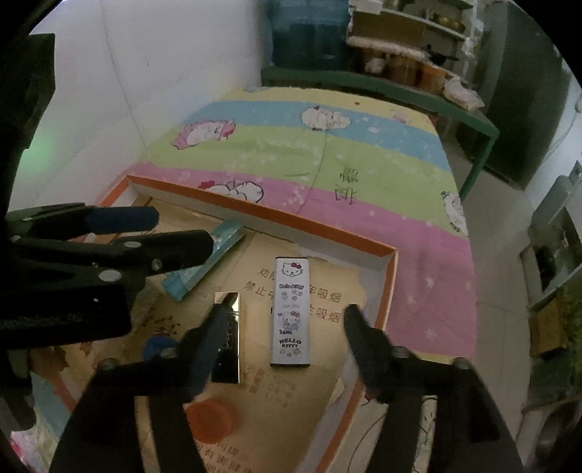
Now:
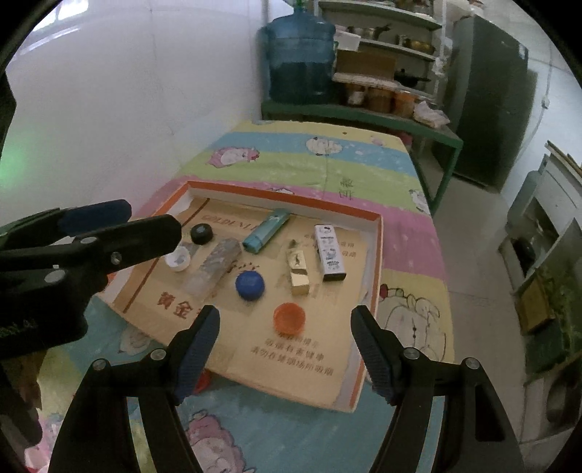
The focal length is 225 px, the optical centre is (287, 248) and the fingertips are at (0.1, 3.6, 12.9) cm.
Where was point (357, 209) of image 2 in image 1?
[357, 237]
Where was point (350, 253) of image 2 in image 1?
[331, 315]
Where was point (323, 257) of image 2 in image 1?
[275, 328]
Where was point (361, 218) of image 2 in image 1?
[361, 250]
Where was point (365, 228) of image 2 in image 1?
[368, 264]
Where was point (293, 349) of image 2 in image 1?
[213, 454]
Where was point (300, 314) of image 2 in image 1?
[223, 417]
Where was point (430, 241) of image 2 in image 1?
[465, 285]
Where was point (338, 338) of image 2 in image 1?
[280, 455]
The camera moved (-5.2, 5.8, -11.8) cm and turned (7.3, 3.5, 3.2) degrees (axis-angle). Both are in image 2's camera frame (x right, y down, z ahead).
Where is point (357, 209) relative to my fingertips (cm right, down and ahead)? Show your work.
In image 1: (357, 237)
Lens distortion: small
Without the rotation = (357, 237) rotated by (-7.3, -3.5, -3.2) degrees = (342, 262)
Parallax in y = 262 − 209 = 53 px
Pixels from centre = 262 − 248 = 14 px
Depth = (focal length × move down − pixels from centre × move ahead) ÷ parallax = (225 × 5.8 − 14 × (-11.8)) ÷ 53 = (1305 − (-165.2)) ÷ 53 = 1470.2 ÷ 53 = 27.7 cm
Right of the camera ≈ 9.1 cm
Down from the camera ≈ -5.0 cm
From the fingertips = (right, down, depth) − fingertips = (9.1, -5.0, 27.7) − (0.1, 3.6, 12.9) = (9.0, -8.6, 14.8) cm
Is that point where the fingertips would close? no
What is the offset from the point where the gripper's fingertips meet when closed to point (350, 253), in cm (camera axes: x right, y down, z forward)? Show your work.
In image 1: (331, 315)
Lens distortion: small
Without the rotation = (331, 315) rotated by (-7.3, -3.5, -3.2) degrees = (323, 344)
Parallax in y = 344 − 253 = 91 px
Pixels from centre = 344 − 248 = 96 px
Depth = (focal length × move down − pixels from centre × move ahead) ÷ parallax = (225 × 5.8 − 96 × (-11.8)) ÷ 91 = (1305 − (-1132.8)) ÷ 91 = 2437.8 ÷ 91 = 26.8 cm
Right of the camera ≈ 7.8 cm
Down from the camera ≈ 0.6 cm
From the fingertips = (right, down, depth) − fingertips = (7.8, 0.6, 26.8) − (0.1, 3.6, 12.9) = (7.7, -3.0, 13.9) cm
Is that point where the fingertips would close? no
